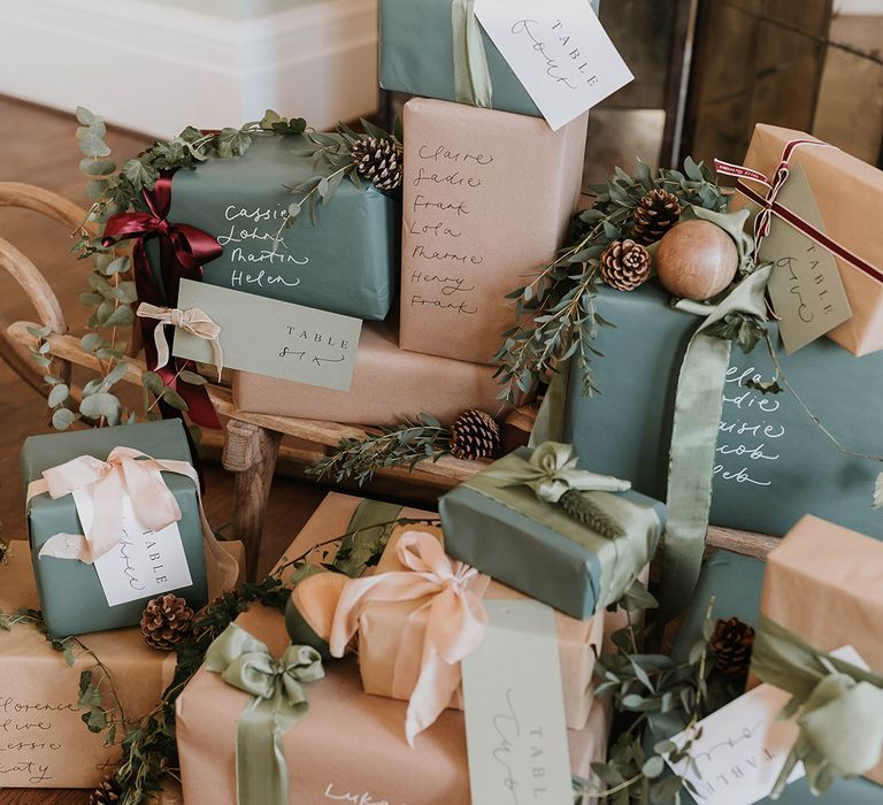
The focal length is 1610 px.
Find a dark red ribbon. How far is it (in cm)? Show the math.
Pixel: (166, 286)
Edges: (156, 181), (198, 424)
Size in the image = √((198 − 156)² + (424 − 181)²) = 247 px
True size ≈ 23.0 cm
Distance = focal length × true size ÷ size in the image = 1610 × 23.0 ÷ 247 = 149.9 cm
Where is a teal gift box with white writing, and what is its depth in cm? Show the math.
Pixel: (306, 246)
Edges: (173, 179), (396, 276)
Size in the image = √((396 − 173)² + (276 − 179)²) = 243 px
True size ≈ 22.4 cm
Distance = focal length × true size ÷ size in the image = 1610 × 22.4 ÷ 243 = 148.4 cm
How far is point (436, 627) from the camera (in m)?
1.227
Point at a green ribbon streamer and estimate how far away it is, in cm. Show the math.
Pixel: (699, 427)
Edges: (668, 616), (744, 209)
Size in the image = √((744 − 668)² + (616 − 209)²) = 414 px
True size ≈ 35.0 cm
Distance = focal length × true size ÷ size in the image = 1610 × 35.0 ÷ 414 = 136.1 cm
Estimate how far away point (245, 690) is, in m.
1.273
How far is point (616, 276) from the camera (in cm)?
134.6
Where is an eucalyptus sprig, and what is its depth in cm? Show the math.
Pixel: (576, 277)
Edges: (500, 395), (689, 158)
Size in the image = √((689 − 500)² + (395 − 158)²) = 303 px
True size ≈ 26.5 cm
Distance = focal length × true size ÷ size in the image = 1610 × 26.5 ÷ 303 = 140.8 cm
